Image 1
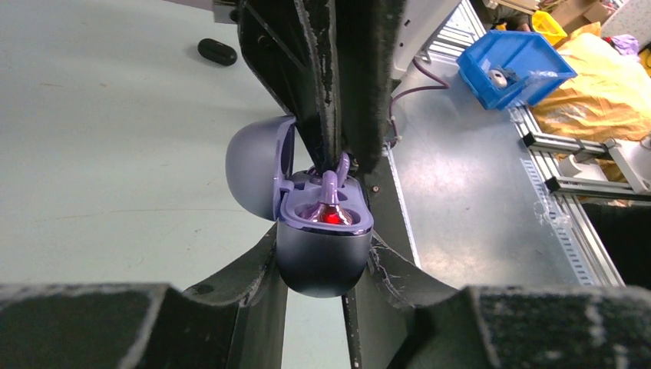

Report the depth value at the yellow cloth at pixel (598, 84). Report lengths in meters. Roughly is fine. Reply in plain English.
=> I'd say 1.08 m.
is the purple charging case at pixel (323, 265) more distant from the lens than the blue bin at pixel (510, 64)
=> No
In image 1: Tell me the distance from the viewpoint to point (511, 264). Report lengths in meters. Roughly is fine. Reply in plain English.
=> Its depth is about 0.56 m.
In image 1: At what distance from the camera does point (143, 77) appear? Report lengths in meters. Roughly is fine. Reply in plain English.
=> The camera is 0.51 m from point (143, 77).
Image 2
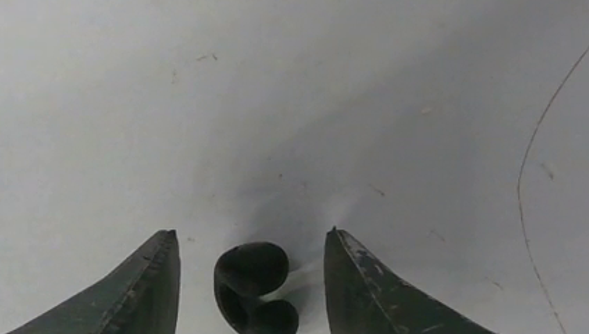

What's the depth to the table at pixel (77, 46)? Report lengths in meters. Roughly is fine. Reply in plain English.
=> 0.17 m from the camera.
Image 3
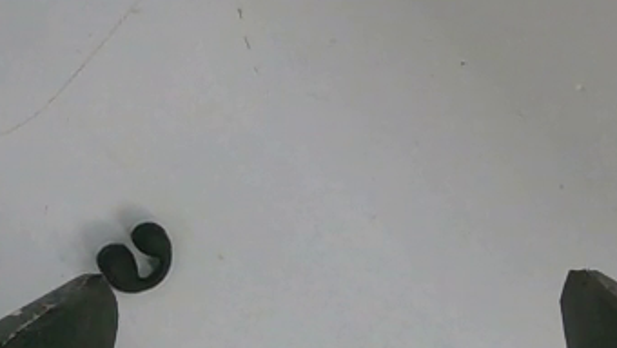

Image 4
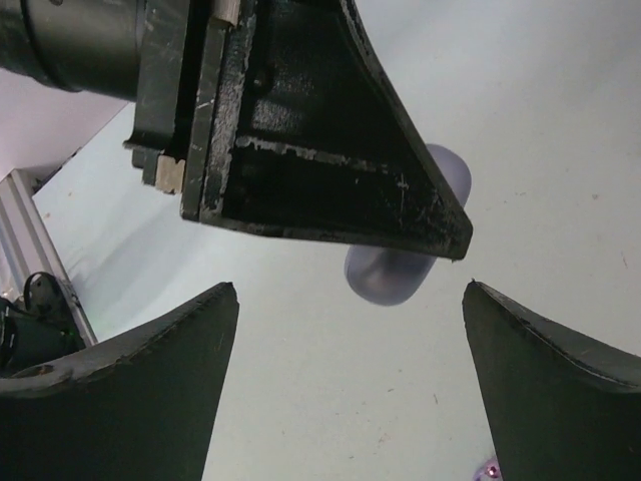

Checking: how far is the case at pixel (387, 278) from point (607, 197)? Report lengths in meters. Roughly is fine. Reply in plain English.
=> Just about 0.29 m.
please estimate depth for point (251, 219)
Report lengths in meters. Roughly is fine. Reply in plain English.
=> Its depth is about 0.11 m.
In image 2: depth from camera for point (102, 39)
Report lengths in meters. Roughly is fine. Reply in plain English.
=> I'd estimate 0.17 m.
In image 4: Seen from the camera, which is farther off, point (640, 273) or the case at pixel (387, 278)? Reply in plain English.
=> My answer is point (640, 273).
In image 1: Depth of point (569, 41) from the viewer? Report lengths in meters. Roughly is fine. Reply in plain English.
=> Roughly 1.28 m.
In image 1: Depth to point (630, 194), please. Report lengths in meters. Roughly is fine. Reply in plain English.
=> Its depth is about 0.76 m.
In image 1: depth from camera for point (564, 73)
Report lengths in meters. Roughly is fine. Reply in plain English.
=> The depth is 0.74 m.
